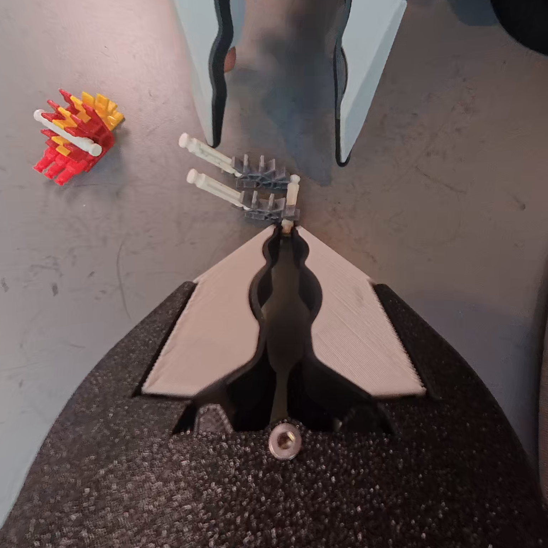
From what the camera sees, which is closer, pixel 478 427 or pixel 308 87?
pixel 478 427

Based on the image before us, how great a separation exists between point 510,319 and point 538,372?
3.0 centimetres

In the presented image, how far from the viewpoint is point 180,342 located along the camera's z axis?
7.8 cm

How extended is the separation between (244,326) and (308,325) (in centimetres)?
7.1

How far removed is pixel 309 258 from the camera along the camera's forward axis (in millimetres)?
109

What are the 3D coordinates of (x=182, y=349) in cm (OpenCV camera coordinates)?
(-2.3, 1.9, 7.6)

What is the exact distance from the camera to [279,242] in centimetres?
13.8

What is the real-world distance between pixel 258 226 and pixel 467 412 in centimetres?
12.0

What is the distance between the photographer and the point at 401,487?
0.155 ft

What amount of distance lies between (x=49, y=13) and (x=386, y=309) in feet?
0.811

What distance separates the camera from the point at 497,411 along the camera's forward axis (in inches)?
2.36

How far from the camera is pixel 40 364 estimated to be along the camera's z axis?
0.136 meters

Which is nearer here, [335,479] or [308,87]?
[335,479]

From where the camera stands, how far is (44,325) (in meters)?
0.139

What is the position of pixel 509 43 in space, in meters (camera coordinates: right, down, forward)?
(0.171, -0.167, 0.189)

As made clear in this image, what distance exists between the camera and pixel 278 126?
166mm

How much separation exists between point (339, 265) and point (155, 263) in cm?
9.4

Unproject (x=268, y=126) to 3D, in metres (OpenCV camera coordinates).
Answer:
(-0.003, -0.088, 0.165)

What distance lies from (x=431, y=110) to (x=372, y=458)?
20.4cm

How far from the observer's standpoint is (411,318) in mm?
82
